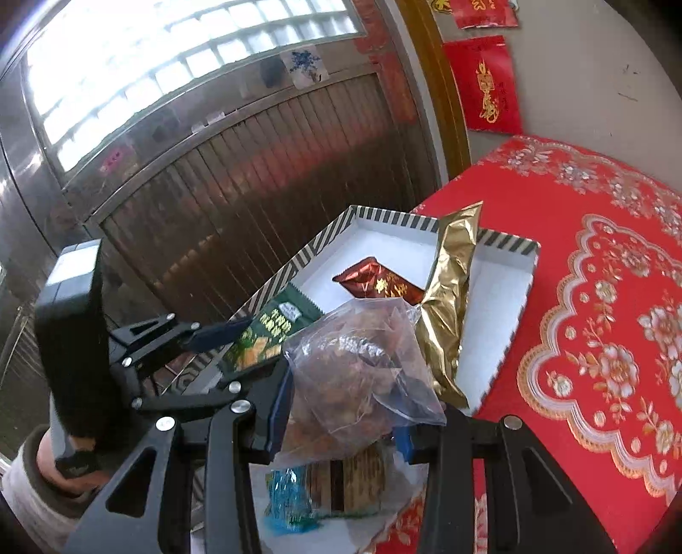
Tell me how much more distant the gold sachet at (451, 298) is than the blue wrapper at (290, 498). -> ~4.6 centimeters
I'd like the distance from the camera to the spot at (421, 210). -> ~32.8 centimeters
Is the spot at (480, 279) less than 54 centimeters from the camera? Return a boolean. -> True
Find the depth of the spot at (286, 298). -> ~19.8 centimeters
